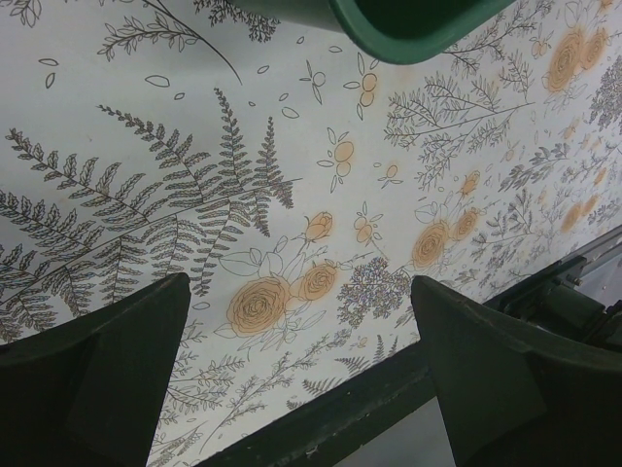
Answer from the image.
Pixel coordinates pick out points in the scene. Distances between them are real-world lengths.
- How far apart, point to point, are pixel column 344, row 375 and pixel column 617, row 344?
- roughly 12.2 in
- How far apart, point to point, are pixel column 60, row 378 and pixel column 466, row 233?
- roughly 12.1 in
- How far apart, point to point, are pixel column 120, row 156 and pixel column 514, row 263?
- roughly 15.6 in
- Which is the closer of the two, pixel column 617, row 344 or pixel column 120, row 156?
- pixel column 120, row 156
- How far is pixel column 514, row 263 from me, looking through this camera?
- roughly 15.9 in
- So how far away from us is pixel column 60, row 378 in this picture?
- roughly 2.8 in
- What depth does the camera see pixel column 344, row 375 at?
- roughly 12.1 in
